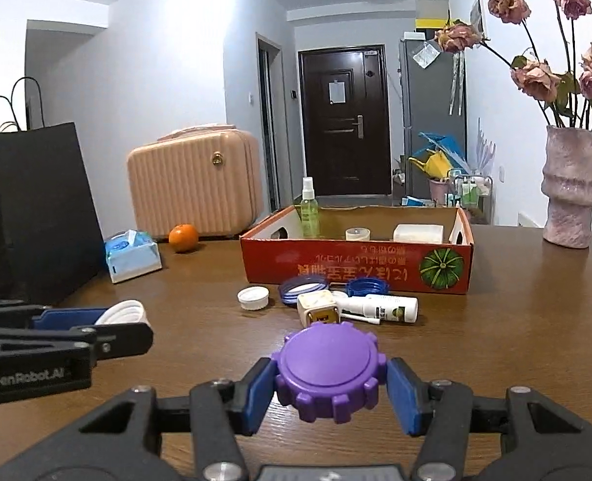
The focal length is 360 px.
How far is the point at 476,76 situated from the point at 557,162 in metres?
2.163

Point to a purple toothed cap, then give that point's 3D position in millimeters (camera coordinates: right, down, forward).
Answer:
(329, 368), at (12, 48, 130)

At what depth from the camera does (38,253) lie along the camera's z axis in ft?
1.700

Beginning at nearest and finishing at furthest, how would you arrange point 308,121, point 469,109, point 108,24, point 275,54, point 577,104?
point 577,104, point 469,109, point 108,24, point 275,54, point 308,121

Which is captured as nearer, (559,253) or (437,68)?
(559,253)

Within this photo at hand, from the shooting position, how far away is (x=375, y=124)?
15.201 ft

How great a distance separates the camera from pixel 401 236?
0.594 m

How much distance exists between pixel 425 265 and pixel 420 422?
0.383 m

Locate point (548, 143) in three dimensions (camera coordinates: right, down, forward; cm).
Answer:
(48.5, -20.7, 57.0)

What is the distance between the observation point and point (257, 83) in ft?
11.459

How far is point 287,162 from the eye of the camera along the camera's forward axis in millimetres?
4434

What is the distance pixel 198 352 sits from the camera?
14.86 inches

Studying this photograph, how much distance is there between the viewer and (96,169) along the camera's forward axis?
11.081 feet

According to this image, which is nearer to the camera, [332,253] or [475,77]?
[332,253]

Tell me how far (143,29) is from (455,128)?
3.002 meters

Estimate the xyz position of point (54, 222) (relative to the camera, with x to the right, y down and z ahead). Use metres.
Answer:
(-0.449, -0.045, 0.565)

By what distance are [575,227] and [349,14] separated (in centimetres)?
465.8

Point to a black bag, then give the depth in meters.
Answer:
(37, 211), 0.522 meters

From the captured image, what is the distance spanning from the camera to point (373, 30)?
420.2 cm
